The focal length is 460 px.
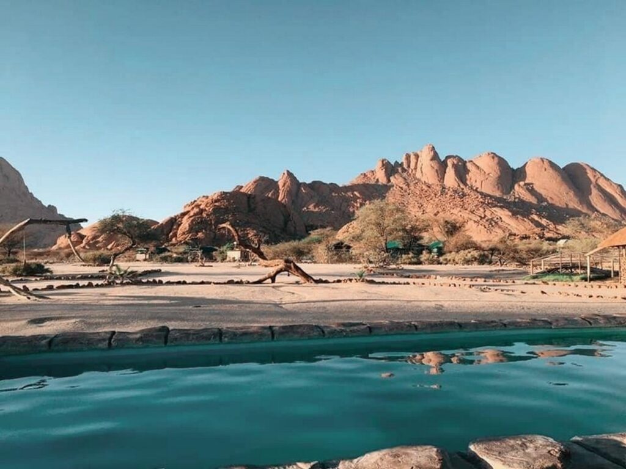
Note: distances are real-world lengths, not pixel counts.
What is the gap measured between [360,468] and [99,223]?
141ft

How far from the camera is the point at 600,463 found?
2260 mm

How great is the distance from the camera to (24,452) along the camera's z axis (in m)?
2.90

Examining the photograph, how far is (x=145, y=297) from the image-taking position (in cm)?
983

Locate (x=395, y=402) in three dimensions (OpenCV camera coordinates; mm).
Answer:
(698, 1430, 3902)

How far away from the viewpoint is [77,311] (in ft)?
25.2

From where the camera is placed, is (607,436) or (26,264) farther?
(26,264)

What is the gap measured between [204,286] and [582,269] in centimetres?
1882

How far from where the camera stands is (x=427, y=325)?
6621 millimetres

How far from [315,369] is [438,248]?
36.1 metres

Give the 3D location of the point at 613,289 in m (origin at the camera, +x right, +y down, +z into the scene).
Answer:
(9.17, 1.67, 14.02)

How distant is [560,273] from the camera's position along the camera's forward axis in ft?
64.3

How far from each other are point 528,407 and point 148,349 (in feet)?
13.6

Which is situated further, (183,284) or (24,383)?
(183,284)

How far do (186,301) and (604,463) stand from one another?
7969 mm

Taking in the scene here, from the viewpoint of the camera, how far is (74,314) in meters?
7.32

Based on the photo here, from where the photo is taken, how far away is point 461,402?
3.92 metres

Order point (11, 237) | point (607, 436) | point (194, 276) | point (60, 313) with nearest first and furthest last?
point (607, 436) < point (60, 313) < point (194, 276) < point (11, 237)

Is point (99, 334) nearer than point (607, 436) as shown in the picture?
No

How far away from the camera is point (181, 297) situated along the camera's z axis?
1008 centimetres

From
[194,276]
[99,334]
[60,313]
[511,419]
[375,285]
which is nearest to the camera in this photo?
[511,419]

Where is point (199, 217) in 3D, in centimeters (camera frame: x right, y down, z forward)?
(-1579, -243, 6400)

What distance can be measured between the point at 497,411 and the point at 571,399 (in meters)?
0.82
